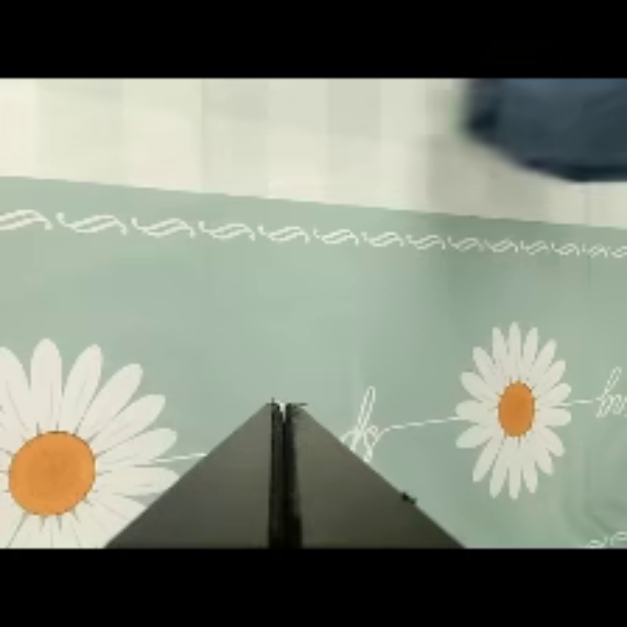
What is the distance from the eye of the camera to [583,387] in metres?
0.506

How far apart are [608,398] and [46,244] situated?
1.411ft

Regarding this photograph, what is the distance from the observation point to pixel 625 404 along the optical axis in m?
0.534

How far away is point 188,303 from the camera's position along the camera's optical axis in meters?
0.337

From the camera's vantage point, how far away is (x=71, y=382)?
305 millimetres

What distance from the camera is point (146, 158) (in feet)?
1.067

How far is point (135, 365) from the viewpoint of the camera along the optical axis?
0.322 m

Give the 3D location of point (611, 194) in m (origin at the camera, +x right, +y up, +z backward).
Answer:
(0.250, 0.102, -0.526)

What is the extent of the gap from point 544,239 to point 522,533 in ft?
0.685

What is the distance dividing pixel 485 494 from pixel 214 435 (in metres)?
0.207

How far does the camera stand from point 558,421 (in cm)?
49.0

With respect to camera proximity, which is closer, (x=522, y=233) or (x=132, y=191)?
(x=132, y=191)

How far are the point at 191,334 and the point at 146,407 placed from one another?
4.2cm

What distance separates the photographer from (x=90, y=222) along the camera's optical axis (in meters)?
0.311

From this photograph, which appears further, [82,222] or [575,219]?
[575,219]

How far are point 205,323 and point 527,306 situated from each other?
0.247m

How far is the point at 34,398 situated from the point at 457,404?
0.858 ft

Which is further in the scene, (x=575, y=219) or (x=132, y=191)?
(x=575, y=219)

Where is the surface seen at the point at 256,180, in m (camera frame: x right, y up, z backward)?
(-0.019, 0.077, -0.357)

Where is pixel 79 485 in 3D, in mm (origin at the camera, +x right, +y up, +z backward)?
(-97, -74, -308)

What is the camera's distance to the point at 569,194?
1.633ft
